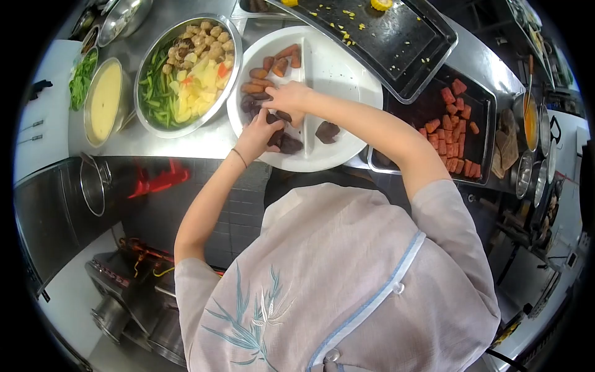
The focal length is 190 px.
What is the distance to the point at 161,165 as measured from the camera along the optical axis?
1.116m

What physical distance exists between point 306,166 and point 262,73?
10.40 inches

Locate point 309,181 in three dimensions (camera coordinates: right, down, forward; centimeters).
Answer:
(0.9, -1.1, 43.4)

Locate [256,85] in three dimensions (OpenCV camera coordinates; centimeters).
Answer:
(-11.8, -24.6, 40.7)

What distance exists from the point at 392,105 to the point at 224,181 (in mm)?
479

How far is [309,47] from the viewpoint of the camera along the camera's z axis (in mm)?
414

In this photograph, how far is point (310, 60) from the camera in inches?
16.89

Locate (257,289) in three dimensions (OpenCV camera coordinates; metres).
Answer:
(-0.054, 0.118, 0.190)

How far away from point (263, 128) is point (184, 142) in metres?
0.295

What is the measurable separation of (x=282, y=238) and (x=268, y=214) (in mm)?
109

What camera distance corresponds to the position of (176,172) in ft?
4.021

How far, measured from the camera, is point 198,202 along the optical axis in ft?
1.031

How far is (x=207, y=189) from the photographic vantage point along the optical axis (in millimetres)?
325

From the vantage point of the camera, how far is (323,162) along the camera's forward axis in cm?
46.5

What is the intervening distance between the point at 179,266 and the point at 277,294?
0.196m

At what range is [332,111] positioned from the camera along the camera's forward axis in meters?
0.319

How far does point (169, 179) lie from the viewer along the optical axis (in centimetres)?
119.1
